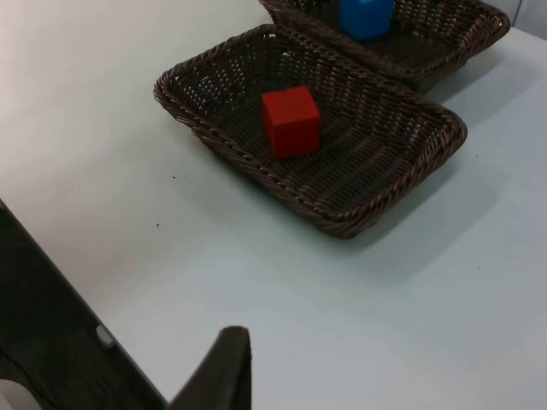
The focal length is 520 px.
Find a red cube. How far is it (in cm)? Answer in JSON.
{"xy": [291, 122], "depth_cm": 51.0}
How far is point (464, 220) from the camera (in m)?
0.502
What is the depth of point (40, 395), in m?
1.195
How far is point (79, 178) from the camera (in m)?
0.553
